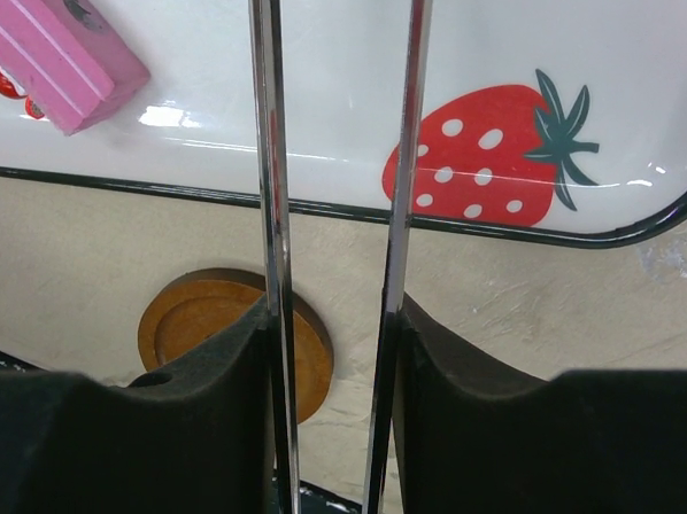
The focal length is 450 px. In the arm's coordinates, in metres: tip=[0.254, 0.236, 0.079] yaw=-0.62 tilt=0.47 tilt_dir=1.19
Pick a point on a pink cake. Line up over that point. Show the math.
Pink cake: pixel (28, 15)
Going straight down, the gripper lands at: (354, 216)
Gap right in the image ≈ -0.112 m
Gap up in the image ≈ 0.086 m
Image right, in the arm's axes = (cos(yaw), sin(yaw)) = (cos(-0.62), sin(-0.62)) = (0.814, -0.581)
Image up, in the arm's axes = (-sin(yaw), cos(yaw)) = (0.581, 0.814)
Move = gap right * image right + gap up * image up = -0.112 * (0.814, -0.581) + 0.086 * (0.581, 0.814) = (-0.041, 0.135) m
New position = tip + move = (0.254, 0.236) + (-0.041, 0.135) = (0.213, 0.371) m
Distance to move = sqrt((-0.041)^2 + 0.135^2) = 0.141 m
Lined up to begin with (within 0.02 m)? 0.141 >= 0.02, so no
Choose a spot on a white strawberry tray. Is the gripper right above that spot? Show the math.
White strawberry tray: pixel (558, 138)
Going straight down, the gripper lands at: (354, 216)
Gap right in the image ≈ 0.083 m
Gap up in the image ≈ 0.039 m
Image right, in the arm's axes = (cos(yaw), sin(yaw)) = (cos(-0.62), sin(-0.62)) = (0.814, -0.581)
Image up, in the arm's axes = (-sin(yaw), cos(yaw)) = (0.581, 0.814)
Move = gap right * image right + gap up * image up = 0.083 * (0.814, -0.581) + 0.039 * (0.581, 0.814) = (0.090, -0.016) m
New position = tip + move = (0.254, 0.236) + (0.090, -0.016) = (0.344, 0.220) m
Distance to move = sqrt(0.090^2 + (-0.016)^2) = 0.091 m
Lined up (within 0.02 m)? 0.091 >= 0.02, so no
